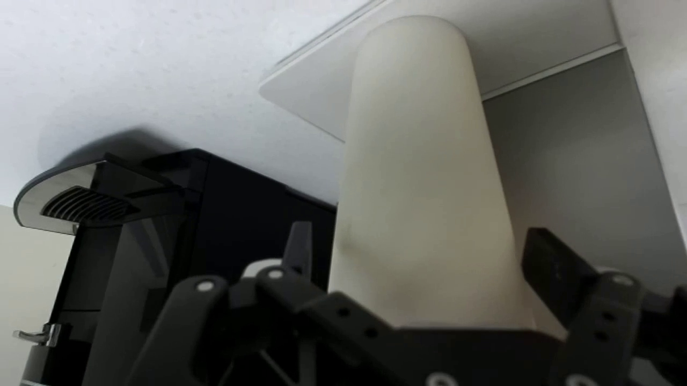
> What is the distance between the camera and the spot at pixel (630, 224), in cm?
17.4 cm
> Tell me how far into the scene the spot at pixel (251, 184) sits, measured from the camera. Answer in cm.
39.4 cm
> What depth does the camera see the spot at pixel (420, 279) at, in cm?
13.7 cm
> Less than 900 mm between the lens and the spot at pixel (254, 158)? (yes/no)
Yes
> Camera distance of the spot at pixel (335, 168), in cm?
38.8 cm
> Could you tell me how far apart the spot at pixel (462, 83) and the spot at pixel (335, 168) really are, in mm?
220 mm
